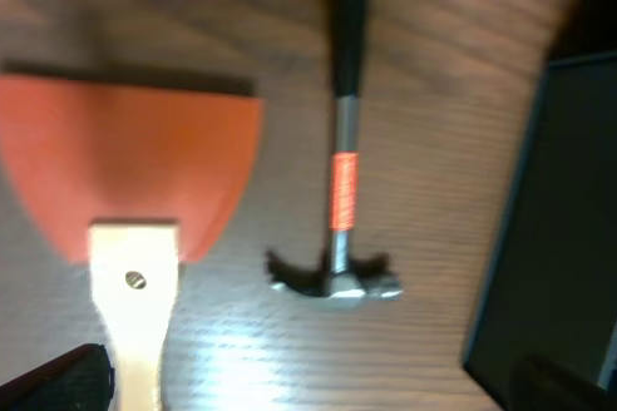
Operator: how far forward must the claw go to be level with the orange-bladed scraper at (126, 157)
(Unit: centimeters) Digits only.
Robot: 8
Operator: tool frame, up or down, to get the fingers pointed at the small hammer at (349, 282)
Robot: down
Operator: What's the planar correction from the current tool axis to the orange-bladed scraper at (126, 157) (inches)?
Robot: left 3, up 1
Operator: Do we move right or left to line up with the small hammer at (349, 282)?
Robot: right
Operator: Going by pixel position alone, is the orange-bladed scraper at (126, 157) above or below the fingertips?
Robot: above
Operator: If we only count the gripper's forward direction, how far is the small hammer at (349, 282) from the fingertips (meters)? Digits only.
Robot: 0.10
